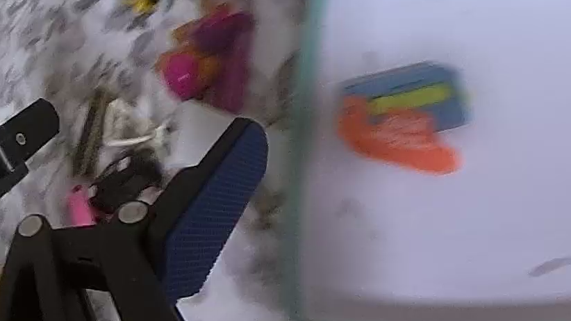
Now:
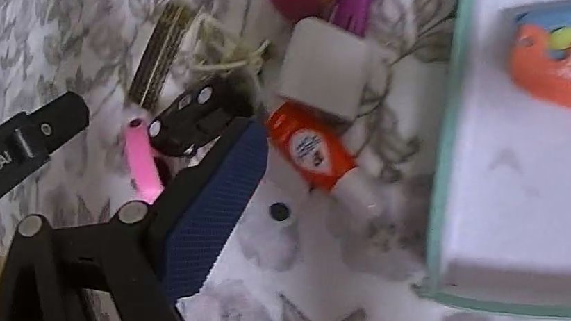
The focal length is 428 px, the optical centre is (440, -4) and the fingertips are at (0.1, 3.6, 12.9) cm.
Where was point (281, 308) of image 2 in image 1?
out of view
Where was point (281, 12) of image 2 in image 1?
[174, 95]
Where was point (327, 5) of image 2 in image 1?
[206, 88]
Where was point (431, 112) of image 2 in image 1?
[290, 171]
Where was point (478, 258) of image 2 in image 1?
[338, 290]
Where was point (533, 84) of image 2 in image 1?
[358, 146]
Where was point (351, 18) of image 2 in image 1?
[226, 97]
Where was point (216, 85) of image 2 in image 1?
[132, 156]
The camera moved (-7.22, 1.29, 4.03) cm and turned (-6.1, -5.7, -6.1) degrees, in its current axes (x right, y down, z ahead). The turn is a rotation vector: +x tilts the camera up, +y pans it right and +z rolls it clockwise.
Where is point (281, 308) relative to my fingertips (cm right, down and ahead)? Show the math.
Match in image 1: out of view, so can't triangulate
Depth ≈ 17.5 cm
Right of the camera ≈ -8.6 cm
Down from the camera ≈ 17.0 cm
Offset = (right, down, depth) − fingertips = (-8.6, 17.0, 17.5) − (0.1, 3.6, 12.9) = (-8.7, 13.4, 4.6) cm
Between the fingers? no
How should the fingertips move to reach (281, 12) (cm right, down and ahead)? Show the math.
Match in image 1: (174, 95)
Lens distortion: too large to triangulate
Depth ≈ 23.0 cm
Right of the camera ≈ -8.9 cm
Down from the camera ≈ 0.9 cm
Offset = (right, down, depth) − fingertips = (-8.9, 0.9, 23.0) − (0.1, 3.6, 12.9) = (-9.0, -2.7, 10.1) cm
Between the fingers? no
